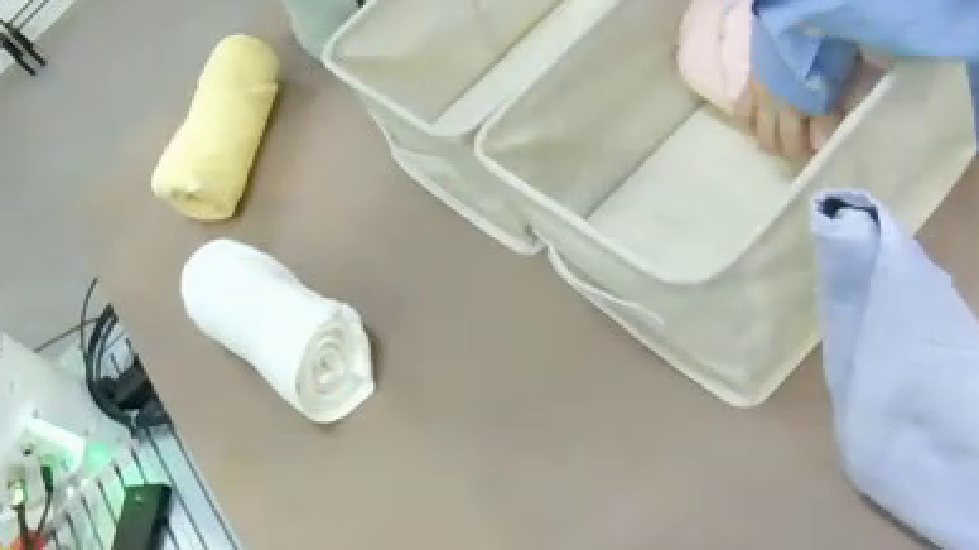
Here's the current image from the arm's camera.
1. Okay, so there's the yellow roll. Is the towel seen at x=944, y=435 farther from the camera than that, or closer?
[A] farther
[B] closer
[B]
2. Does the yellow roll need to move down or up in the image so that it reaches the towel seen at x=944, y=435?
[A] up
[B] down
[B]
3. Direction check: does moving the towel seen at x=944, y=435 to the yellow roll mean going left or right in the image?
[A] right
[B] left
[B]
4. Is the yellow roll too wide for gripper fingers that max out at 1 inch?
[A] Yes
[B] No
[A]
